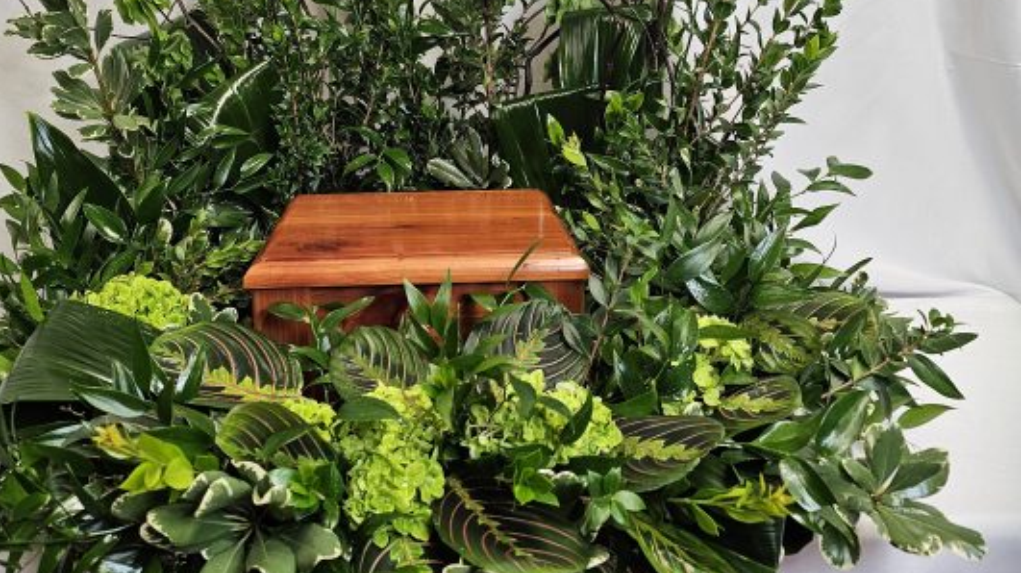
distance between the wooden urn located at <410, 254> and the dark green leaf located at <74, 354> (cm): 24.4
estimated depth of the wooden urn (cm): 95.0
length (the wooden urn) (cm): 23.2
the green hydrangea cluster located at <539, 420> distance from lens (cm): 81.3
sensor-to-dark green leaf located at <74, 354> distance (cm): 84.2
